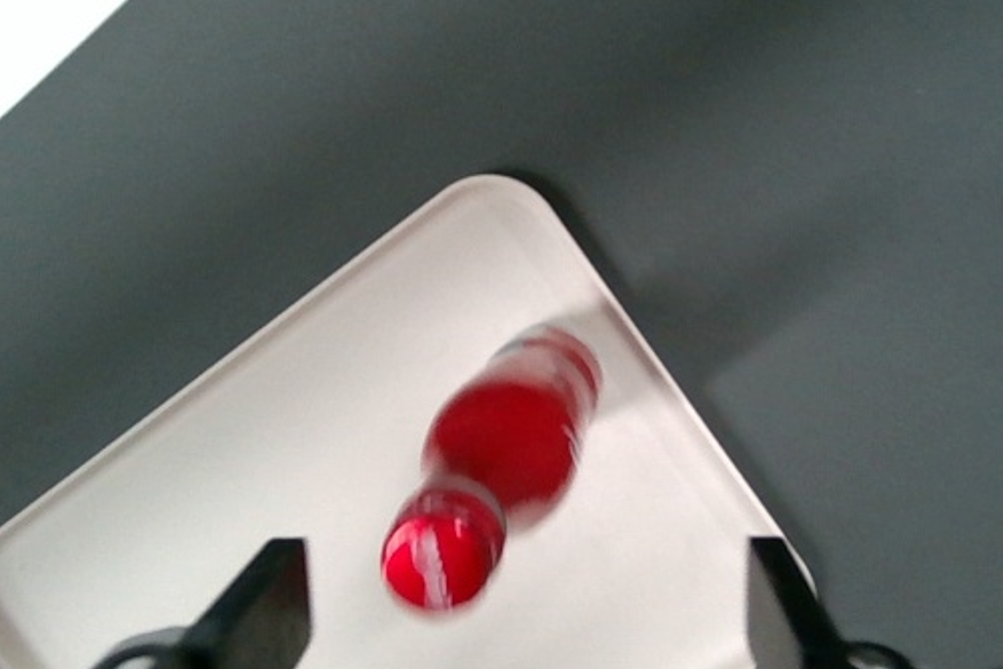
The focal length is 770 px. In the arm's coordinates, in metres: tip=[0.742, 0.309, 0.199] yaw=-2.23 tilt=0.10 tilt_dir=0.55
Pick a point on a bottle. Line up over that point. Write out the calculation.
Bottle: at (501, 453)
Where the gripper would land: (571, 417)
Error right in the picture ≈ -0.017 m
Error up in the picture ≈ -0.002 m
Picture right, in the arm's axes = (cos(yaw), sin(yaw)) = (cos(-2.23), sin(-2.23)) = (-0.612, -0.790)
Picture up, in the arm's axes = (-sin(yaw), cos(yaw)) = (0.790, -0.612)
Move = error right × picture right + error up × picture up = -0.017 × (-0.612, -0.790) + (-0.002) × (0.790, -0.612) = (0.009, 0.015) m
Goal = tip + move = (0.742, 0.309) + (0.009, 0.015) = (0.751, 0.324) m
Length of the move = √(0.009² + 0.015²) = 0.017 m
Lined up before the move (within 0.02 m)? 0.017 < 0.02, so yes
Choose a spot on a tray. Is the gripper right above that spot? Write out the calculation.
Tray: at (221, 509)
Where the gripper would land: (571, 417)
Error right in the picture ≈ -0.186 m
Error up in the picture ≈ -0.073 m
Picture right, in the arm's axes = (cos(yaw), sin(yaw)) = (cos(-2.23), sin(-2.23)) = (-0.612, -0.790)
Picture up, in the arm's axes = (-sin(yaw), cos(yaw)) = (0.790, -0.612)
Move = error right × picture right + error up × picture up = -0.186 × (-0.612, -0.790) + (-0.073) × (0.790, -0.612) = (0.056, 0.192) m
Goal = tip + move = (0.742, 0.309) + (0.056, 0.192) = (0.798, 0.501) m
Length of the move = √(0.056² + 0.192²) = 0.200 m
Lined up (within 0.02 m)? 0.200 ≥ 0.02, so no
